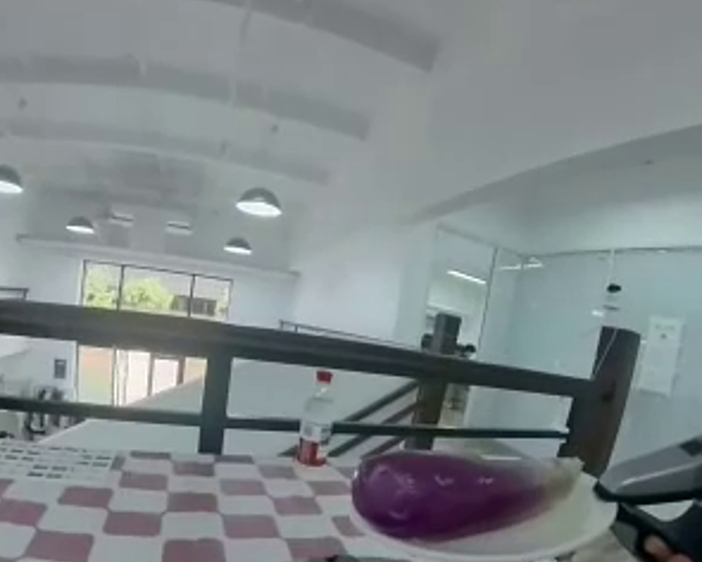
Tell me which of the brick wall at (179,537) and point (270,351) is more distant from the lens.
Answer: I can't tell, because I don't see any brick wall.
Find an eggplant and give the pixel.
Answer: (450,491)
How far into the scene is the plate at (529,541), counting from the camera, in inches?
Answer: 5.3 inches or so.
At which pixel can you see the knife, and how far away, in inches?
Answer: I don't see the knife anywhere in the frame.
